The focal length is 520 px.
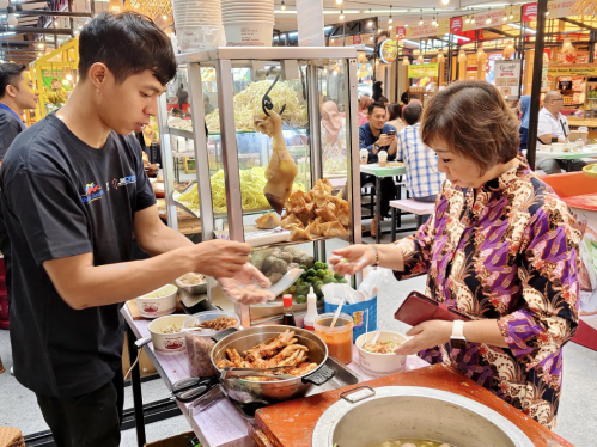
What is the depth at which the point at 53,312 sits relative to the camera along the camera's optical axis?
62.0 inches

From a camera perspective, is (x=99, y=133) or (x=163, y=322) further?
(x=163, y=322)

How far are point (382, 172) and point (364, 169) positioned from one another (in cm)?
30

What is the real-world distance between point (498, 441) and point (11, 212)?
4.74 feet

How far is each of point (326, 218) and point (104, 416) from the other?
111cm

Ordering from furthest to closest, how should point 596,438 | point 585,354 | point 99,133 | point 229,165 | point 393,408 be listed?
point 585,354 → point 596,438 → point 229,165 → point 99,133 → point 393,408

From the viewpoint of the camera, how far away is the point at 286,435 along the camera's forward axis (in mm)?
1228

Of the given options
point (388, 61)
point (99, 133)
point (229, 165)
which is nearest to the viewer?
point (99, 133)

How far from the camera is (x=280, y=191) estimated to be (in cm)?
225

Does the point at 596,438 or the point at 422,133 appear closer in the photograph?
the point at 422,133

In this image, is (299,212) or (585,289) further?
(585,289)

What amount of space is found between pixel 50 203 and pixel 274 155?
40.6 inches

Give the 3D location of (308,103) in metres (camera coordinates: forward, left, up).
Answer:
(2.34, -0.04, 0.54)

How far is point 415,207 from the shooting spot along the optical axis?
5.88 metres

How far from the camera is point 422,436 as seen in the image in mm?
1373

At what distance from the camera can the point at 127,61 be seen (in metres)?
1.46

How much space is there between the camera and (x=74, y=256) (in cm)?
139

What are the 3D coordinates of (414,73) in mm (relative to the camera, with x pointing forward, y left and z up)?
(18100, -4054, 5240)

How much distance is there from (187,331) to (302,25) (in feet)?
4.33

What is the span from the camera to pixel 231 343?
1.71m

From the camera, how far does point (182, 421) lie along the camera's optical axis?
125 inches

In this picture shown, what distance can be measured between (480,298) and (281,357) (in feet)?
2.08

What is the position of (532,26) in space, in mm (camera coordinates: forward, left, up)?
(16426, -7462, 6260)
